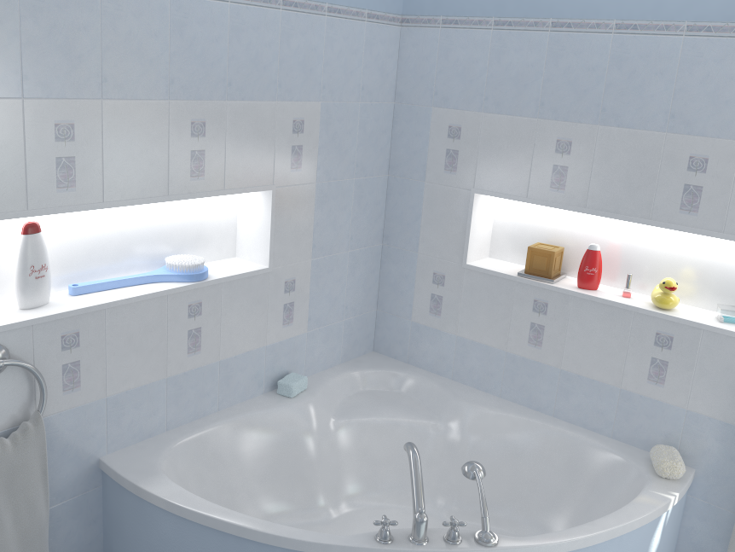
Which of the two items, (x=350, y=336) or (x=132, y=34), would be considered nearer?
(x=132, y=34)

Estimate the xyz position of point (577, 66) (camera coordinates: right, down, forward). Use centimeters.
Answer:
(80, -80, 291)

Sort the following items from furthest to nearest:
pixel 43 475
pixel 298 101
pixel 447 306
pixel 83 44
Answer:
1. pixel 447 306
2. pixel 298 101
3. pixel 43 475
4. pixel 83 44

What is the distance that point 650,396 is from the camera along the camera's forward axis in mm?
2952

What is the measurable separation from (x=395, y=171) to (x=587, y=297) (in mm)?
1061

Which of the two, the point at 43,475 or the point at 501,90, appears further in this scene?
the point at 501,90

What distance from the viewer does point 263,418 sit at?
10.0 feet

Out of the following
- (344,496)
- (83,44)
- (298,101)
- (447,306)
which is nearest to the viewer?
(83,44)

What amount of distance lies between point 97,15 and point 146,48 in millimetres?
191

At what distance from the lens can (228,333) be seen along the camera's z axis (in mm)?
2961

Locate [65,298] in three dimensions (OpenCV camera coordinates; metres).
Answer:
(-1.01, 0.07, 2.49)

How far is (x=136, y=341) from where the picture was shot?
8.59ft

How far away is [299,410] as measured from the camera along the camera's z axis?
3.15m

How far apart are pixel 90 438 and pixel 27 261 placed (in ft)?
2.16

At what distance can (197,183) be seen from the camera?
8.76ft

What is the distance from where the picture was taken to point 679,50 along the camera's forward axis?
8.79 feet

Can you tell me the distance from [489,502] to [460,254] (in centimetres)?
106

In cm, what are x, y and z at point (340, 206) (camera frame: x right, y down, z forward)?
(-12, -30, 333)

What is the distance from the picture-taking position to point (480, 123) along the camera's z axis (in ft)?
10.5

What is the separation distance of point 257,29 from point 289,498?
6.01ft

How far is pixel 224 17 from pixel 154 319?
3.55 ft

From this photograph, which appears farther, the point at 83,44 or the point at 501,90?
the point at 501,90

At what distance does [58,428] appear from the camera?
2450mm
